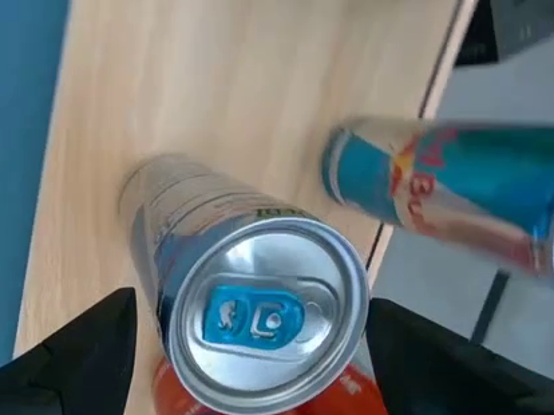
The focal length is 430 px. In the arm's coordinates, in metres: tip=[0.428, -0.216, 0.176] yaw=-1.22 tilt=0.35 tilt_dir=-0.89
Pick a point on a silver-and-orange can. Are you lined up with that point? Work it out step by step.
Silver-and-orange can: at (264, 315)
Going straight down, the gripper lands at: (258, 315)
Offset right in the image: about -0.001 m
Offset up in the image: about 0.003 m
Image right, in the arm's axes = (cos(yaw), sin(yaw)) = (cos(-1.22), sin(-1.22)) = (0.344, -0.939)
Image up, in the arm's axes = (-sin(yaw), cos(yaw)) = (0.939, 0.344)
Move = offset right * image right + offset up * image up = -0.001 * (0.344, -0.939) + 0.003 * (0.939, 0.344) = (0.002, 0.002) m
New position = tip + move = (0.428, -0.216) + (0.002, 0.002) = (0.430, -0.214) m
Length of the move = sqrt(0.002^2 + 0.002^2) = 0.003 m
Lined up (within 0.02 m)? 0.003 < 0.02, so yes
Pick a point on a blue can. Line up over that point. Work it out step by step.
Blue can: at (466, 181)
Going straight down, the gripper lands at: (258, 315)
Offset right in the image: about 0.089 m
Offset up in the image: about 0.028 m
Image right, in the arm's axes = (cos(yaw), sin(yaw)) = (cos(-1.22), sin(-1.22)) = (0.344, -0.939)
Image up, in the arm's axes = (-sin(yaw), cos(yaw)) = (0.939, 0.344)
Move = offset right * image right + offset up * image up = 0.089 * (0.344, -0.939) + 0.028 * (0.939, 0.344) = (0.057, -0.074) m
New position = tip + move = (0.428, -0.216) + (0.057, -0.074) = (0.485, -0.290) m
Length of the move = sqrt(0.057^2 + (-0.074)^2) = 0.093 m
Lined up before moving (within 0.02 m)? 0.093 >= 0.02, so no
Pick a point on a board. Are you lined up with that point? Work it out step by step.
Board: at (185, 93)
Going straight down, the gripper lands at: (258, 315)
Offset right in the image: about 0.014 m (measured in the arm's xy plane; from this camera angle, the point appears left of the landing spot)
Offset up in the image: about 0.063 m
Image right, in the arm's axes = (cos(yaw), sin(yaw)) = (cos(-1.22), sin(-1.22)) = (0.344, -0.939)
Image up, in the arm's axes = (-sin(yaw), cos(yaw)) = (0.939, 0.344)
Move = offset right * image right + offset up * image up = 0.014 * (0.344, -0.939) + 0.063 * (0.939, 0.344) = (0.064, 0.009) m
New position = tip + move = (0.428, -0.216) + (0.064, 0.009) = (0.492, -0.207) m
Length of the move = sqrt(0.064^2 + 0.009^2) = 0.065 m
Lined up (within 0.02 m)? 0.065 >= 0.02, so no
